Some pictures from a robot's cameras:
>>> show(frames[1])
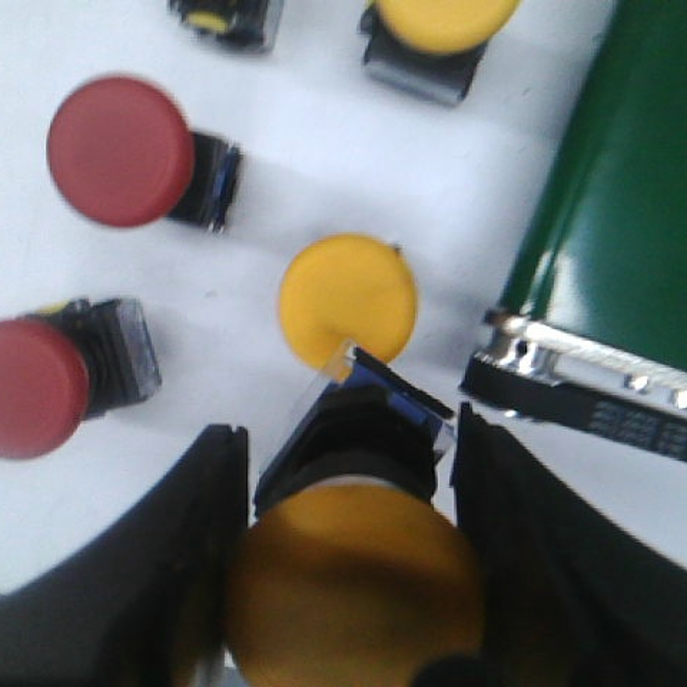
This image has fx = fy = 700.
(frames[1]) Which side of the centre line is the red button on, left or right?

left

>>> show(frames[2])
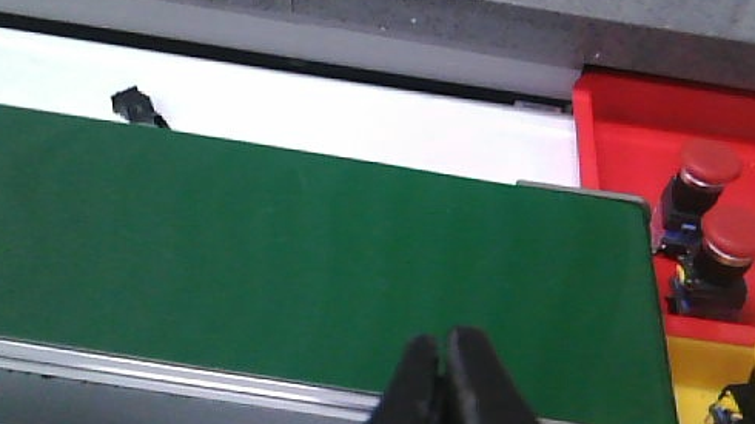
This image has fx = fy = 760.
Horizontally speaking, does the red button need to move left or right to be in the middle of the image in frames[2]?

left

